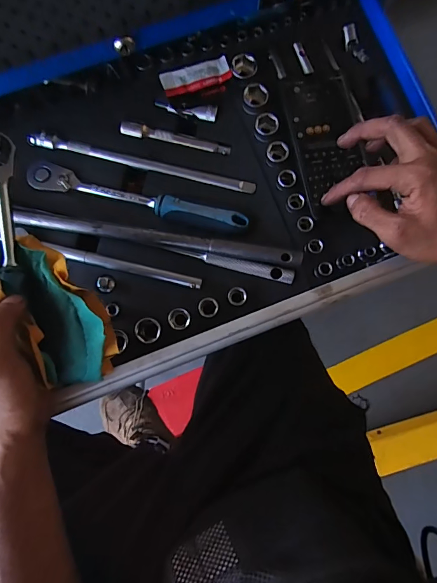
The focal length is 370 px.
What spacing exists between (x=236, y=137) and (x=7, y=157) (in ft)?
0.761

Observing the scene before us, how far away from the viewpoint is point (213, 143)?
417 mm

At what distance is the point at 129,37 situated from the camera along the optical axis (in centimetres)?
36.5

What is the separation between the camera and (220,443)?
42.7cm

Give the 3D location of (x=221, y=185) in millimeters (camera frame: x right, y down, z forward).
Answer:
(4, -118, 412)

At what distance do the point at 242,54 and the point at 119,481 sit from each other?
0.496m

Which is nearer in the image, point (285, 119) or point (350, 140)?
point (350, 140)

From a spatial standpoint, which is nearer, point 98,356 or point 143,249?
point 98,356

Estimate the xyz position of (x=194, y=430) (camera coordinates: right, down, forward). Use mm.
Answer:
(-30, 168, 446)

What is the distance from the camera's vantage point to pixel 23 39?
34.3 centimetres

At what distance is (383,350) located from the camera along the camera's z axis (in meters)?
1.273

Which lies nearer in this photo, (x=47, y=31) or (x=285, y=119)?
(x=47, y=31)

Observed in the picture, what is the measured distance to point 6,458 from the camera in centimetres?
28.1

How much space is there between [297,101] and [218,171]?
0.383 feet

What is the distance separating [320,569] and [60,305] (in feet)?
0.975

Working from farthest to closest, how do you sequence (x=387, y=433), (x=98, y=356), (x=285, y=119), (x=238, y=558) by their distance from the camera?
1. (x=387, y=433)
2. (x=285, y=119)
3. (x=238, y=558)
4. (x=98, y=356)

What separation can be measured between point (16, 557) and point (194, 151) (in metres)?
0.409

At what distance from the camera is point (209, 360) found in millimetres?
513

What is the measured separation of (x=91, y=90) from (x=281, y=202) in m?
0.260

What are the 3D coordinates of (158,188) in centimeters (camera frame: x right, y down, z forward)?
(-6.7, -11.5, 41.0)

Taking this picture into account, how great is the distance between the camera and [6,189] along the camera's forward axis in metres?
0.313

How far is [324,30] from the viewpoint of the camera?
1.453ft

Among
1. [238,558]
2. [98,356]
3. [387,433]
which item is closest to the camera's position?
[98,356]
